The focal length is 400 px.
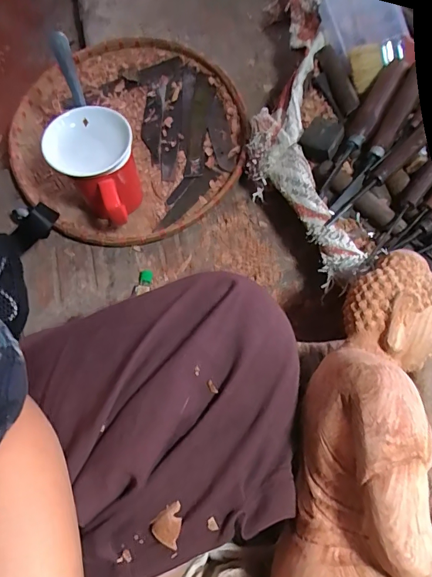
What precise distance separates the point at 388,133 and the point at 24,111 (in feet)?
1.586

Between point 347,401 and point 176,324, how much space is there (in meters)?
0.112

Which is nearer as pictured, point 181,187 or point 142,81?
point 181,187

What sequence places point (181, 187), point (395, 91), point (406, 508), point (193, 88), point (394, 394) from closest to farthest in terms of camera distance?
point (406, 508) < point (394, 394) < point (395, 91) < point (181, 187) < point (193, 88)

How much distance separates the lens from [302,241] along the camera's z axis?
45.7 cm

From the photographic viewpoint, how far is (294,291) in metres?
0.447

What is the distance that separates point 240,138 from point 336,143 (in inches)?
5.65

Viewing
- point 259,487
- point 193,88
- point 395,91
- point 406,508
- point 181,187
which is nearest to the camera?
point 406,508

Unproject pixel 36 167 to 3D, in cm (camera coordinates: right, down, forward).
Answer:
(-24.2, -16.3, 53.4)

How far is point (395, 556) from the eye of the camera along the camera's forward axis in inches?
7.35

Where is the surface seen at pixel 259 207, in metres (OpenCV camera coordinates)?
(0.054, -0.101, 0.491)

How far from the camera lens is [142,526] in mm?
240

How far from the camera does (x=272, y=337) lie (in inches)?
9.34

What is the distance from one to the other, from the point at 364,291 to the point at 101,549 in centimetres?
24.1

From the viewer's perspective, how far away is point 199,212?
486 mm

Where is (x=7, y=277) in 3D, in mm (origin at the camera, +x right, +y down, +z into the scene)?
(-225, -12, 427)

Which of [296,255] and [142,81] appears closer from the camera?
[296,255]

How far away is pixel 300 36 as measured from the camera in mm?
510

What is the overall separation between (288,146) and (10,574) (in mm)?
416

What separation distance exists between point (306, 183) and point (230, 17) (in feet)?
1.077

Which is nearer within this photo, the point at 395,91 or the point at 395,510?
the point at 395,510

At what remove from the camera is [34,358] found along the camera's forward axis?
269mm

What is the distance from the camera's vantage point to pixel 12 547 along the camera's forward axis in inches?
6.17
